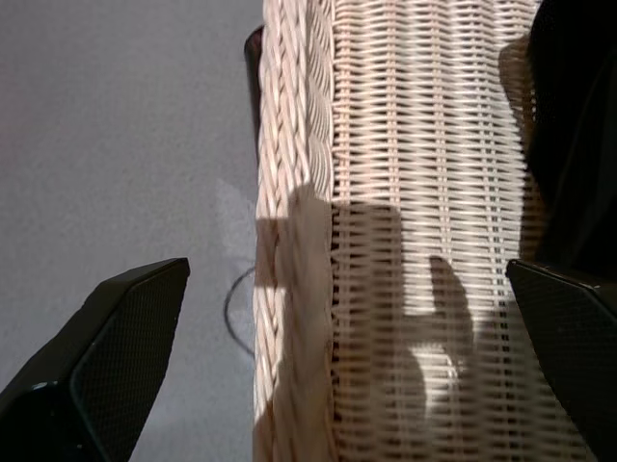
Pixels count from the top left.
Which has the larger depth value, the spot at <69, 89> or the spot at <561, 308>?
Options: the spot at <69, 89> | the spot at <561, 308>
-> the spot at <69, 89>
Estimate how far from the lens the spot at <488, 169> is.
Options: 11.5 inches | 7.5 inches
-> 7.5 inches
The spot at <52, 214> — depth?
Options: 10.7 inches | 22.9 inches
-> 22.9 inches
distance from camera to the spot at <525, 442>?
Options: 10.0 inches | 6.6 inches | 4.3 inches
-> 6.6 inches
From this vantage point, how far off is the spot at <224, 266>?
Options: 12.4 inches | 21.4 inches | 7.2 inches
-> 21.4 inches
